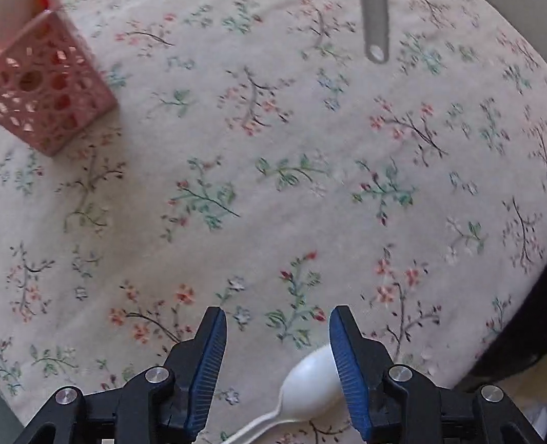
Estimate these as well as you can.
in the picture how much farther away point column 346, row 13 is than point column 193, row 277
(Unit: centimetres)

4 cm

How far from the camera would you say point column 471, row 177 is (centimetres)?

19 cm

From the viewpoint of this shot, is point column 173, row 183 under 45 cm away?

Yep

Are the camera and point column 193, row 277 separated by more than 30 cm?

Nope

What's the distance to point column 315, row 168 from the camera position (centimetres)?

19 cm

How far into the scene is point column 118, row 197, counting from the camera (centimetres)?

18 cm

